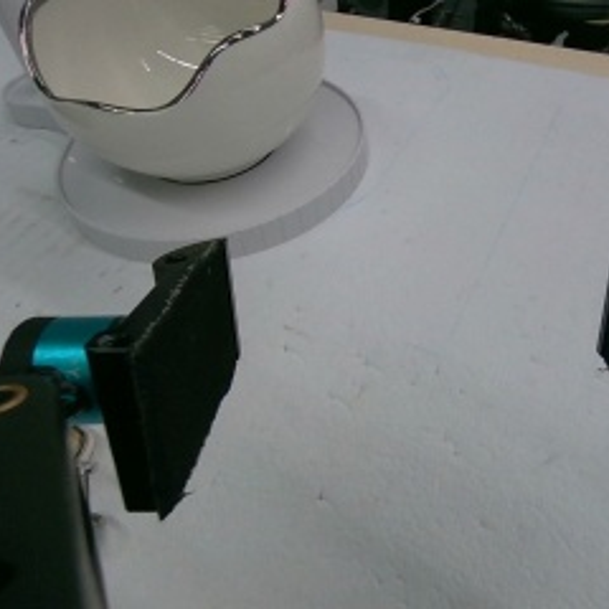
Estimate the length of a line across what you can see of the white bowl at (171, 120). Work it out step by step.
Actual size ≈ 11.6 cm
Edge pixels: (44, 91), (313, 91)
Apparent size = 313 - 44 = 269 px
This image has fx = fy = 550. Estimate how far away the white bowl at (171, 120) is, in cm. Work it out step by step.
Distance = focal length · actual size / apparent size = 550 · 11.6 / 269 = 23.7 cm
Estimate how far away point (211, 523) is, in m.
0.178
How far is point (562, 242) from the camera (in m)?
0.257
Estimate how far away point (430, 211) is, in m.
0.276
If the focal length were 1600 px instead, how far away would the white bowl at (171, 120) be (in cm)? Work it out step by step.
Distance = focal length · actual size / apparent size = 1600 · 11.6 / 269 = 69.0 cm
